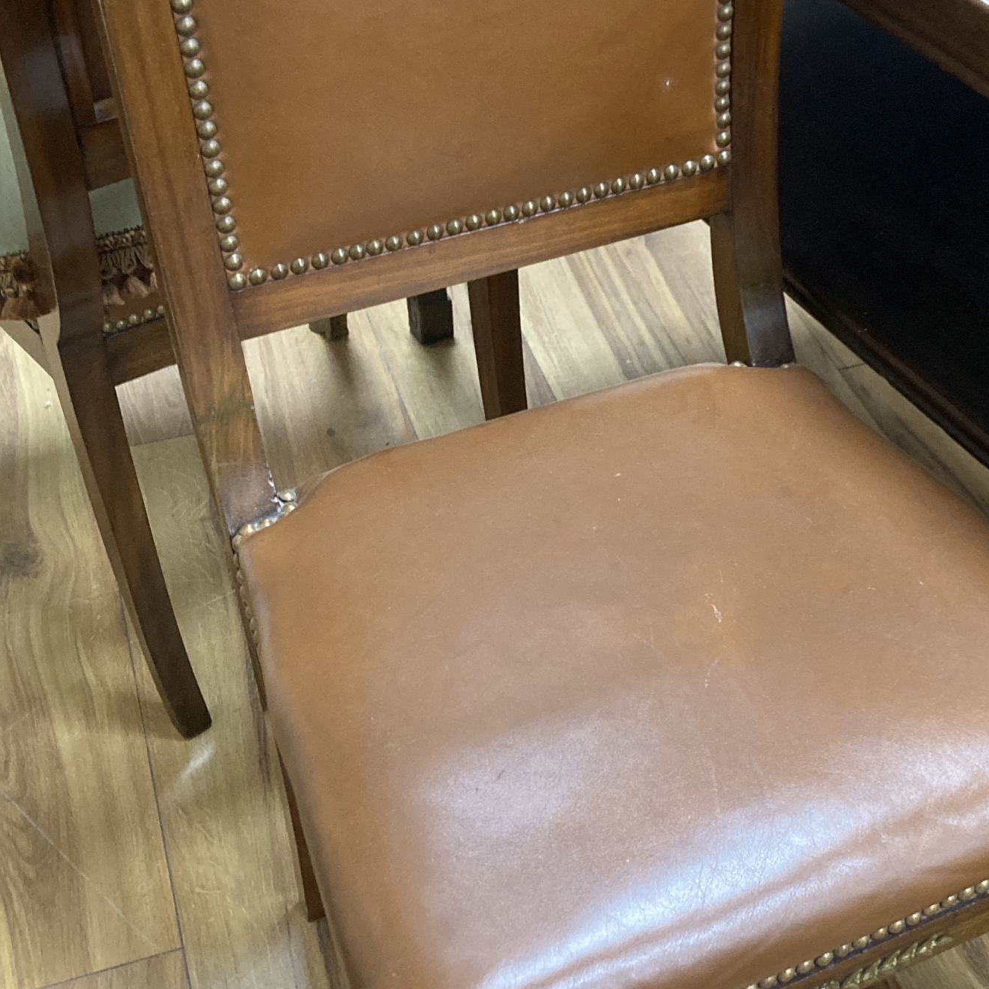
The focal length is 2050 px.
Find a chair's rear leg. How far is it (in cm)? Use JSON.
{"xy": [126, 521], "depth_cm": 143.9}
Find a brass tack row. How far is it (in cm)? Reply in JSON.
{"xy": [786, 973], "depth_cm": 100.5}
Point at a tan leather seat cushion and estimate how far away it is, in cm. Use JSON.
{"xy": [661, 716], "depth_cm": 103.4}
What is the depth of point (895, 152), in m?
1.554
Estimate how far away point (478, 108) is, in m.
1.160
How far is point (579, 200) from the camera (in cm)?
123.0
